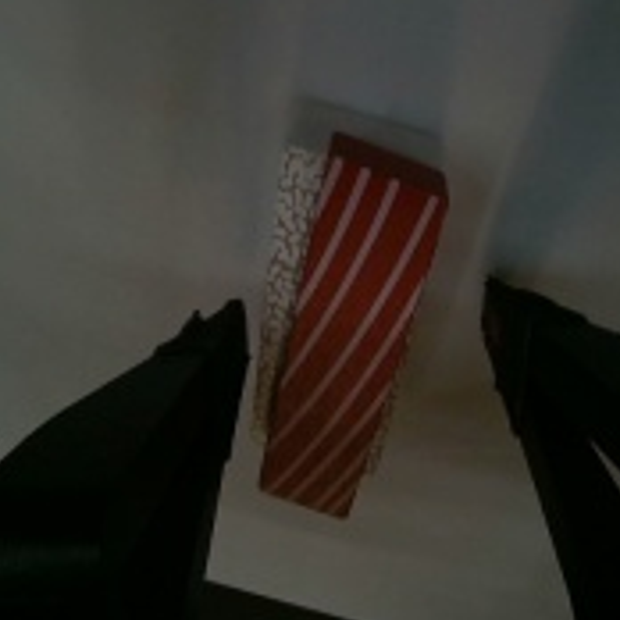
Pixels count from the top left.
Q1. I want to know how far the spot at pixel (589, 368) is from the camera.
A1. 9.5 centimetres

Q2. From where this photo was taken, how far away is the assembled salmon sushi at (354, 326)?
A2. 13.7 centimetres

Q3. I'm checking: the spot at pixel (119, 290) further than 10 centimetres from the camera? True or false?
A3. true

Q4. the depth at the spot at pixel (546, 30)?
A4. 12.1 centimetres

